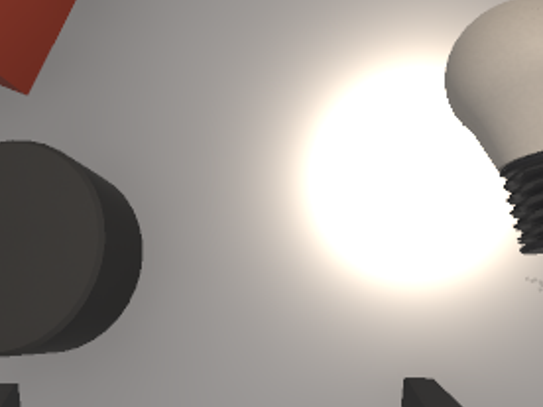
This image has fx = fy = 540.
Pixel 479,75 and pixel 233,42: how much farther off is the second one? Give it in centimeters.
3.5

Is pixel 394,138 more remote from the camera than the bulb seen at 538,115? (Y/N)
Y

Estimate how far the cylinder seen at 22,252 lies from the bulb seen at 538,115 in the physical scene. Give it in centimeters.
10.3

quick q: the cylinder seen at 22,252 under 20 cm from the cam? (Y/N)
Y

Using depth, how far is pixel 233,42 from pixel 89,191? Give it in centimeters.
5.7

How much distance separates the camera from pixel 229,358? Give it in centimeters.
12.2

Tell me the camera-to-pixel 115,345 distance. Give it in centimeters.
12.6

